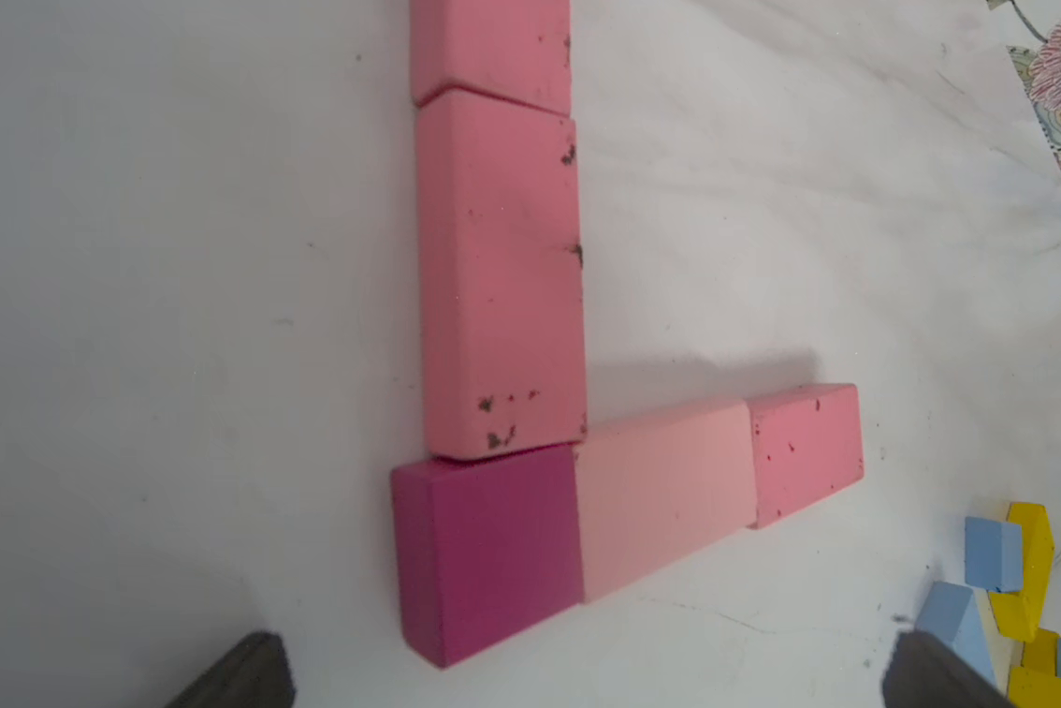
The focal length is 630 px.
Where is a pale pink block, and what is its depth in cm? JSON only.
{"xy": [664, 472], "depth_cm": 13.9}
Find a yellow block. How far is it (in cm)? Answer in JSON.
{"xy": [1044, 698], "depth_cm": 30.7}
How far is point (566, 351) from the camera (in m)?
0.122
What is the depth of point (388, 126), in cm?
11.5
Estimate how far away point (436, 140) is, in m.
0.112
